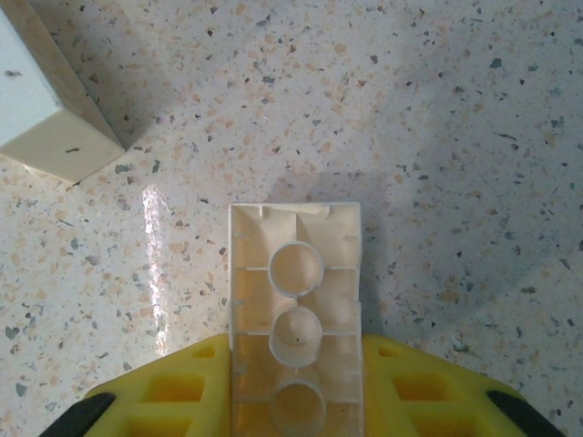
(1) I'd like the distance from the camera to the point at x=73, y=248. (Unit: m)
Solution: ~0.107 m
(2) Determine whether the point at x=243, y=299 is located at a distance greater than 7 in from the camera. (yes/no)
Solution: no
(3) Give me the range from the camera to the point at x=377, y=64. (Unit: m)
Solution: ~0.115 m
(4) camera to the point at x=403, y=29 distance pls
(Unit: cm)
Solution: ~11.7 cm
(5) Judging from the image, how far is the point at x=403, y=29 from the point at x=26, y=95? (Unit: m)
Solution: ~0.109 m
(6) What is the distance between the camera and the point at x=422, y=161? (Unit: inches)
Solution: ~4.4 in
